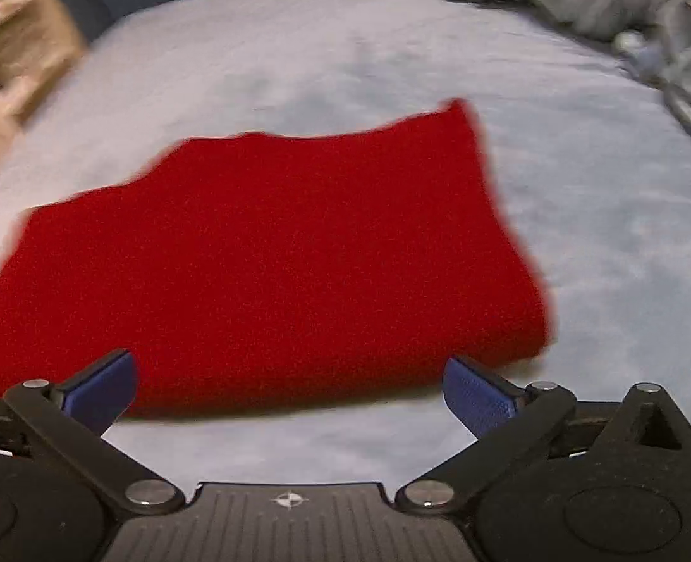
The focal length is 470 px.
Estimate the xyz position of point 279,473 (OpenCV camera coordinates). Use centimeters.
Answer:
(-3.9, 12.2, 28.0)

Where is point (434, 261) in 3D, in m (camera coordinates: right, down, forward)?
(0.061, -0.013, 0.318)

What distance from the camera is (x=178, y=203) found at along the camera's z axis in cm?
42.4

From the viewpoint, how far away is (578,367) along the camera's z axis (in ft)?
0.940

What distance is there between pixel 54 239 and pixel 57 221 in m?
0.033

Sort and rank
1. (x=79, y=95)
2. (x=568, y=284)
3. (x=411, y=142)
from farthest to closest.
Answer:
(x=79, y=95) → (x=411, y=142) → (x=568, y=284)

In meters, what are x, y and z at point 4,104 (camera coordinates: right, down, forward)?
(-0.868, -0.442, 0.921)

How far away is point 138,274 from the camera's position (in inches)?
14.48

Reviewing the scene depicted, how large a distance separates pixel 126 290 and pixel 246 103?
0.374m

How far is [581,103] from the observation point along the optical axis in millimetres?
474

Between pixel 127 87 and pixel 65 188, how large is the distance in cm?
33.5

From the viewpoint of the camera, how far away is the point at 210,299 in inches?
13.43

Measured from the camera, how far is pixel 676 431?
71 mm

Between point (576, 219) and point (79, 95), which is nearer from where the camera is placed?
point (576, 219)

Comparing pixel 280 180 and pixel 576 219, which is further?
pixel 280 180

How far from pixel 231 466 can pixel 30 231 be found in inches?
14.07

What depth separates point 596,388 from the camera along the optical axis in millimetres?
273

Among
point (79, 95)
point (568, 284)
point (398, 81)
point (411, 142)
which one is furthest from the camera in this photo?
point (79, 95)

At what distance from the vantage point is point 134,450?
0.984ft

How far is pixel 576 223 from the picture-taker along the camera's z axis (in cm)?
36.6

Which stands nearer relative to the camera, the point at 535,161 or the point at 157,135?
the point at 535,161

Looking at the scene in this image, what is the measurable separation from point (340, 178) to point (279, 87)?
309 millimetres

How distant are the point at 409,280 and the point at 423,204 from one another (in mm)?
74
